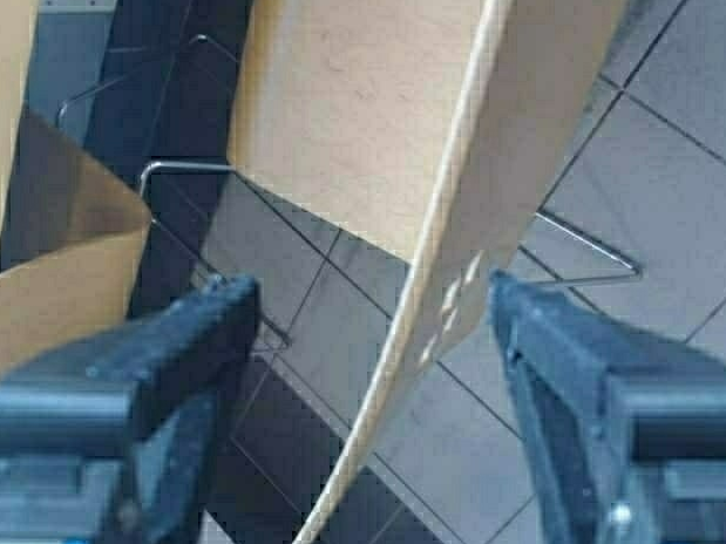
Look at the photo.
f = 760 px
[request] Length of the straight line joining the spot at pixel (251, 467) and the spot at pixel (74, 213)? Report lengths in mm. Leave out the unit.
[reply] 773
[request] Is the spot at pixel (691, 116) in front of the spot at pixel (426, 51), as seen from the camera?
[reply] no
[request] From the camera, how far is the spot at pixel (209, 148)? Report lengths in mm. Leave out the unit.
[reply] 1445
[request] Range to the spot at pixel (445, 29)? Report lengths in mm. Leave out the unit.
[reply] 723
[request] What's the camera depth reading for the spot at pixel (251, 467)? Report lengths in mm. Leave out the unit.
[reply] 1685
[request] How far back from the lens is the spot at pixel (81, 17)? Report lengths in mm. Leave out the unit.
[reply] 1240
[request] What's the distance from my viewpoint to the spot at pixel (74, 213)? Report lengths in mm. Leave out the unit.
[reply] 1133
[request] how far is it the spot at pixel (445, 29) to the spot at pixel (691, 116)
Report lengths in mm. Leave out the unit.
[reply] 459
